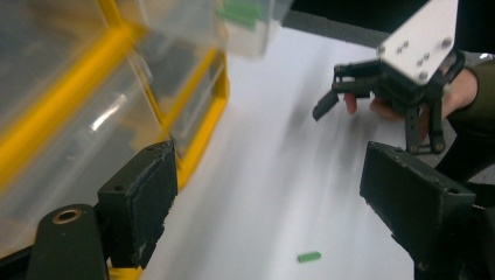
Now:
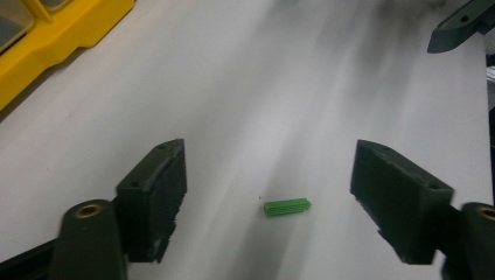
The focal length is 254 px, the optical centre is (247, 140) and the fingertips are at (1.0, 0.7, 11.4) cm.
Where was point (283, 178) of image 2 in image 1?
[305, 241]
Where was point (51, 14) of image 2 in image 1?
[182, 164]
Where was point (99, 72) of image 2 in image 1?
[202, 188]
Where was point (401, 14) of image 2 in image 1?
[363, 128]
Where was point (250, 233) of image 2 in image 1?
[292, 272]
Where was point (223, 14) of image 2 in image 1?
[261, 140]
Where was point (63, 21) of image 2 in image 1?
[186, 168]
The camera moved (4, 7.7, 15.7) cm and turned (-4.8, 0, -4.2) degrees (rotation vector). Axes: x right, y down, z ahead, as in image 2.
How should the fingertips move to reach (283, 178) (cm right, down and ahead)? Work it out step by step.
In image 1: (305, 241)
Lens distortion: small
With the camera's turn undone = (305, 241) rotated by (4.8, 0, 4.2) degrees = (297, 221)
Disparity in y = 221 - 178 = 43 px
Pixels from centre = 221 - 140 = 81 px
Depth = (focal length * move down - pixels from centre * move ahead) / disparity = (254 * 7.7 - 81 * 15.7) / 43 = (1955.8 - 1271.7) / 43 = 684.1 / 43 = 15.9 cm
Right of the camera = (x - centre x) * depth / focal length = (283 - 247) * 15.9 / 254 = 2.3 cm
Down from the camera = (y - centre y) * depth / focal length = (178 - 140) * 15.9 / 254 = 2.4 cm
Offset = (right, down, depth) - fingertips = (2.3, 2.4, 15.9) - (1.0, 0.7, 11.4) = (1.3, 1.7, 4.5) cm
Between the fingers? no
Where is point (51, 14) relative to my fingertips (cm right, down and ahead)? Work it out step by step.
In image 1: (182, 164)
Lens distortion: small
With the camera's turn undone = (182, 164) rotated by (4.8, 0, 4.2) degrees = (181, 138)
Disparity in x = 181 - 51 = 130 px
Pixels from centre = 181 - 247 = -66 px
Depth = (focal length * move right - pixels from centre * move ahead) / disparity = (254 * 4 - (-66) * 15.7) / 130 = (1016 - (-1036.2)) / 130 = 2052.2 / 130 = 15.8 cm
Right of the camera = (x - centre x) * depth / focal length = (51 - 247) * 15.8 / 254 = -12.2 cm
Down from the camera = (y - centre y) * depth / focal length = (14 - 140) * 15.8 / 254 = -7.8 cm
Offset = (right, down, depth) - fingertips = (-12.2, -7.8, 15.8) - (1.0, 0.7, 11.4) = (-13.2, -8.5, 4.4) cm
Between the fingers? no
